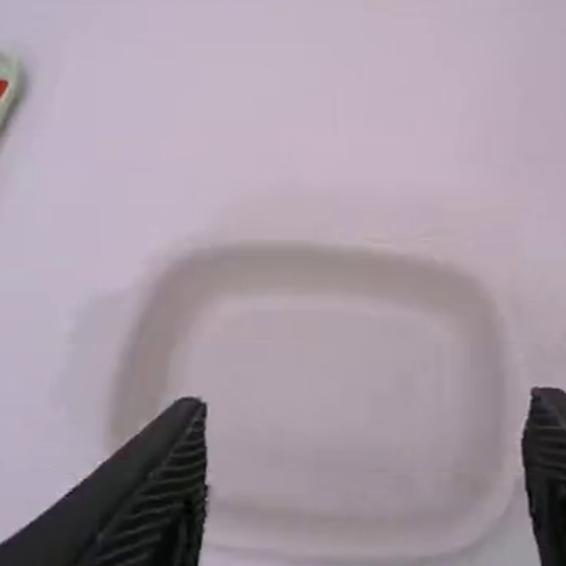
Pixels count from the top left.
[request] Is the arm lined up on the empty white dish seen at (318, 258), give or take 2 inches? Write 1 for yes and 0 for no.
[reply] 0
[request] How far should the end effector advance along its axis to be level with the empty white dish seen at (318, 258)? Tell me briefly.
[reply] Around 8.7 inches forward.
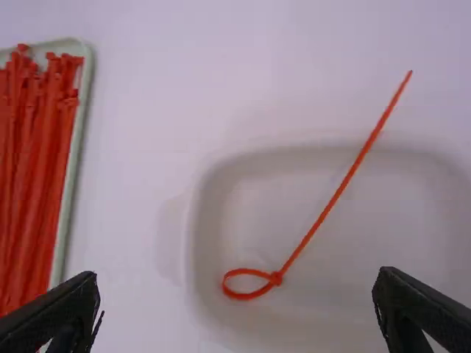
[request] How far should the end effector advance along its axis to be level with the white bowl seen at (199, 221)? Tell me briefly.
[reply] Around 4.2 inches forward.
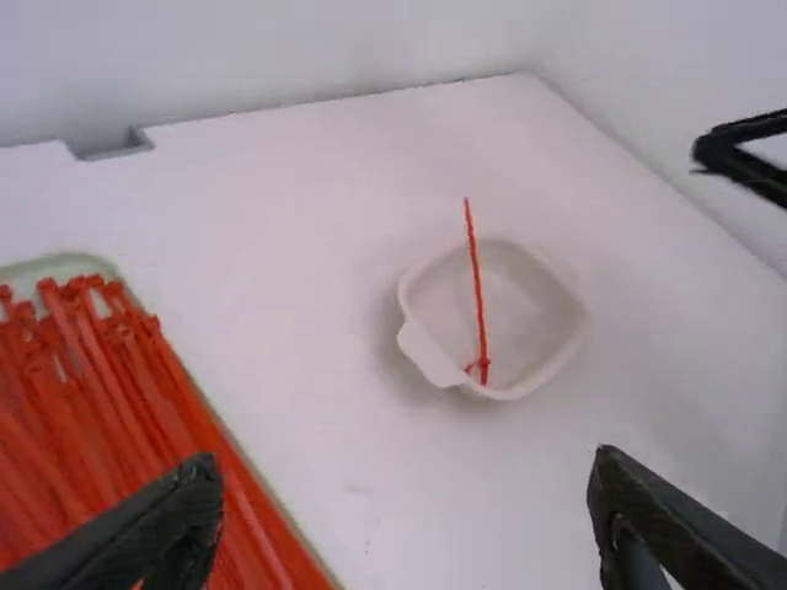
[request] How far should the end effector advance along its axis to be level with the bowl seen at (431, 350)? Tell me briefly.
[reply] Around 9.3 inches forward.
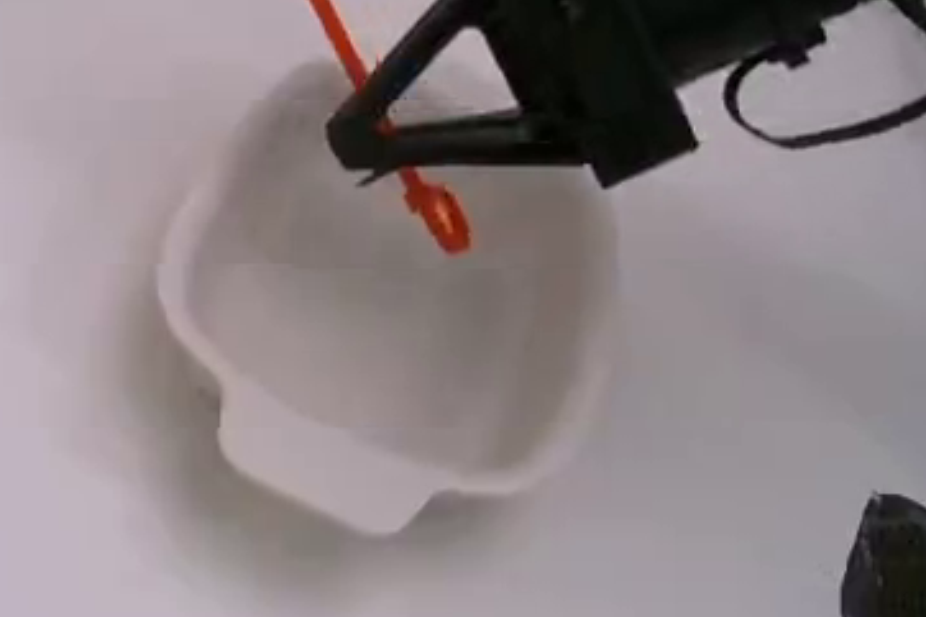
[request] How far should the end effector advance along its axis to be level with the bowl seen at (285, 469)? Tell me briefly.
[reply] Around 5.2 inches forward.
